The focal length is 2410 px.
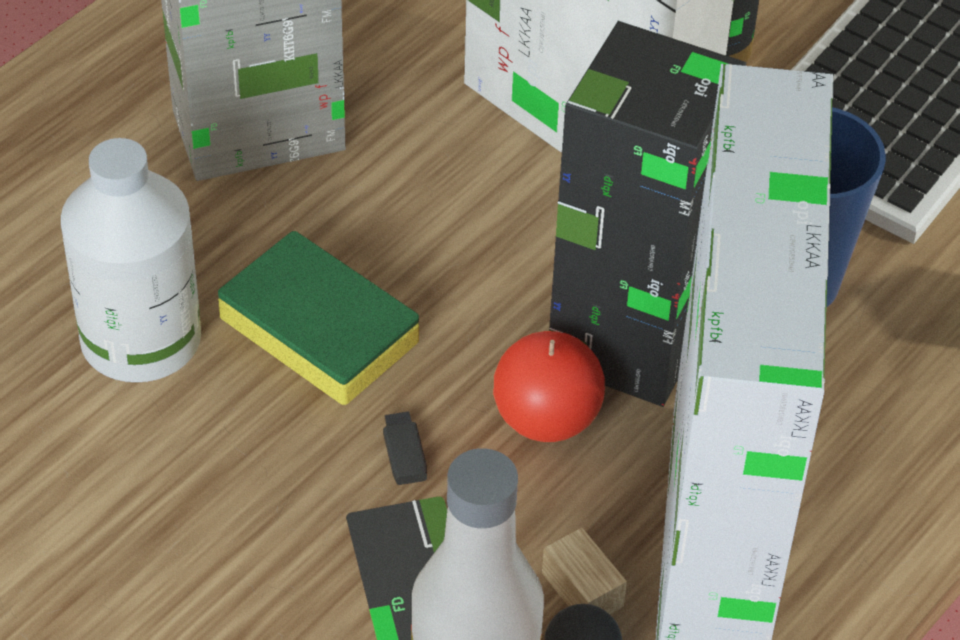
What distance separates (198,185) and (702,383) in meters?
0.511

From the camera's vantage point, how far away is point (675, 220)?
4.037 feet

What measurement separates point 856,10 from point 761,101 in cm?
43.8

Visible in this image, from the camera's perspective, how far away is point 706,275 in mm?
1056

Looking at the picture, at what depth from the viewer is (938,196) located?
1.435m

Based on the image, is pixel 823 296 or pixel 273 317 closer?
pixel 823 296

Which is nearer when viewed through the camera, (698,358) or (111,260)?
(698,358)

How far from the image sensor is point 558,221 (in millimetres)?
1270

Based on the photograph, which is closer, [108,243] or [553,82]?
[108,243]

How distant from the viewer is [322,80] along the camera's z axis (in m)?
1.417

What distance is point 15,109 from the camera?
1484 millimetres

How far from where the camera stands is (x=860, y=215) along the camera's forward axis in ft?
4.360

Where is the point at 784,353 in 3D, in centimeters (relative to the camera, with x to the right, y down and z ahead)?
(13.0, 1.4, 102.8)

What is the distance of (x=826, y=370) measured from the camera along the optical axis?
136.5 cm

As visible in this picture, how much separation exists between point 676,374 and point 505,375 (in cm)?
10.7

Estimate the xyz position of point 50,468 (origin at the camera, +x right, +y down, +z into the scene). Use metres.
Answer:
(-0.233, 0.081, 1.308)

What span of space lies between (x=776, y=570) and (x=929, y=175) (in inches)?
15.89

